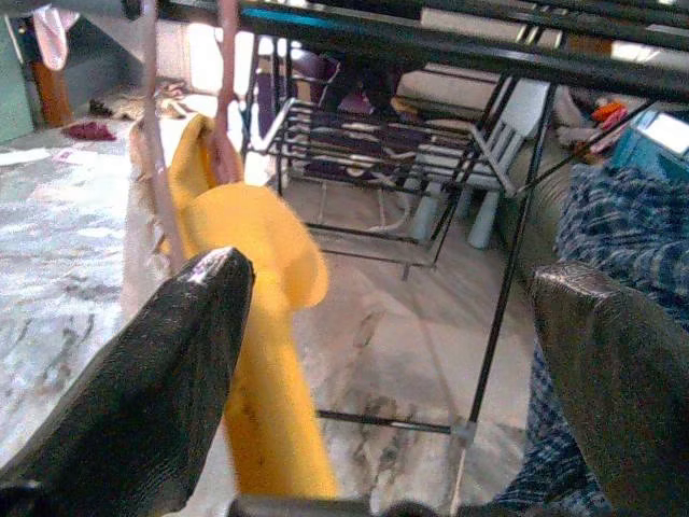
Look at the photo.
distance between the surface at <614, 201> and the surface at <588, 282> ... 343 mm.
the surface at <53, 304>–the surface at <680, 451> distance ... 1277 mm.
the surface at <53, 304> z distance from camera ... 1079 mm.
extra camera distance the surface at <685, 145> compared to the surface at <680, 451> ... 826 mm.
farther from camera (the surface at <614, 201> vs the surface at <52, 291>) ... The surface at <52, 291>.
